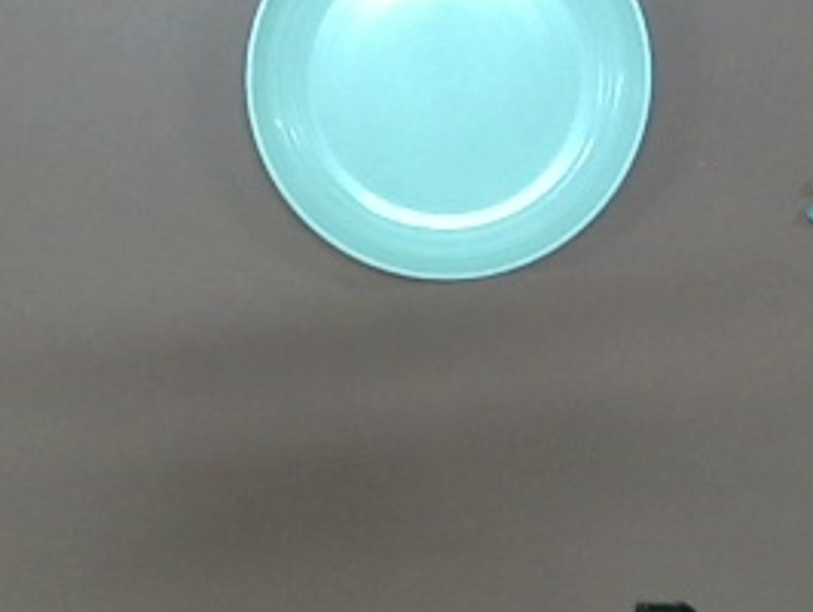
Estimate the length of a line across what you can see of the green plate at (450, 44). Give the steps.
Physical size: about 19.7 cm
Opposite edges: (246, 76), (649, 76)
Size in the image = 649 - 246 = 403 px
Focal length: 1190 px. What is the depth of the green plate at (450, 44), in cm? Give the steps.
Depth = focal length * physical size / size in the image = 1190 * 19.7 / 403 = 58.2 cm
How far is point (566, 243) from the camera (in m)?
0.612
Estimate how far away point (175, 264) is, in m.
0.611
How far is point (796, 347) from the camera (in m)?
0.619
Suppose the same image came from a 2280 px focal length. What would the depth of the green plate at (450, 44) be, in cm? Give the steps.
Depth = focal length * physical size / size in the image = 2280 * 19.7 / 403 = 111.5 cm
